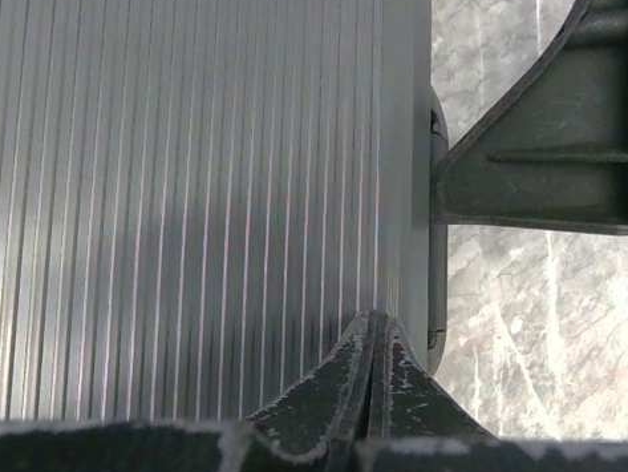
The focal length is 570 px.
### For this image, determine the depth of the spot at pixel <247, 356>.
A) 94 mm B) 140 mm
B) 140 mm

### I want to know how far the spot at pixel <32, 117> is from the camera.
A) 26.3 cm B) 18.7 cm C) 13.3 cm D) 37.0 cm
C) 13.3 cm

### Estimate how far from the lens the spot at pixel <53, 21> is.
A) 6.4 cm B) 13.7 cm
B) 13.7 cm

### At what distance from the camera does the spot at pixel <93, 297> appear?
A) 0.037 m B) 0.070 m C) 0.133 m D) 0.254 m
C) 0.133 m

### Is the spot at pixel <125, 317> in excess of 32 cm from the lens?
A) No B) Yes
A) No

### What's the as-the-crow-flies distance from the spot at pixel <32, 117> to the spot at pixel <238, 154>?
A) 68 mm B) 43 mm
B) 43 mm

